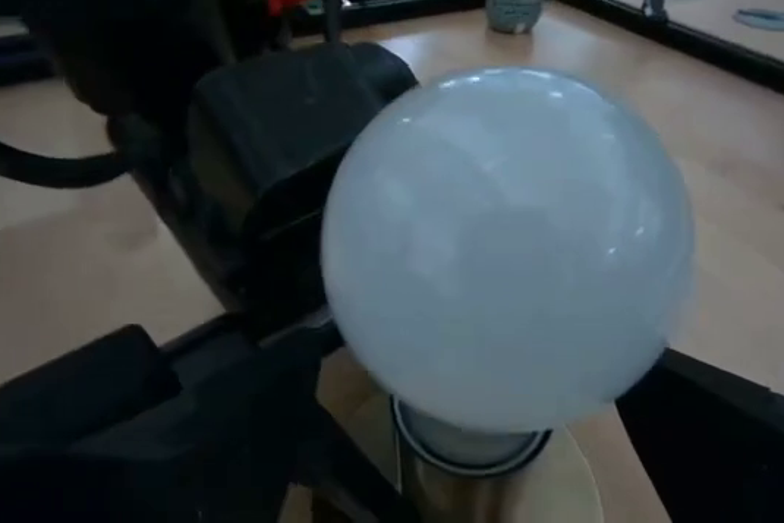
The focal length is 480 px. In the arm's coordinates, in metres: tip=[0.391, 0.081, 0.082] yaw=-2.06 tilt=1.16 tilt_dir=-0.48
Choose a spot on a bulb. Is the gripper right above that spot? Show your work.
Bulb: pixel (507, 249)
Going straight down, the gripper lands at: (463, 342)
Error right in the picture ≈ 0.002 m
Error up in the picture ≈ -0.019 m (measured parallel to the ground, though from here the point appears above the landing spot)
Picture right, in the arm's axes = (cos(yaw), sin(yaw)) = (cos(-2.06), sin(-2.06)) = (-0.470, -0.883)
Picture up, in the arm's axes = (-sin(yaw), cos(yaw)) = (0.883, -0.470)
Move = error right × picture right + error up × picture up = 0.002 × (-0.470, -0.883) + (-0.019) × (0.883, -0.470) = (-0.018, 0.007) m
Goal = tip + move = (0.391, 0.081) + (-0.018, 0.007) = (0.373, 0.088) m
Length of the move = √((-0.018)² + 0.007²) = 0.019 m
Lined up (within 0.02 m)? 0.019 < 0.02, so yes
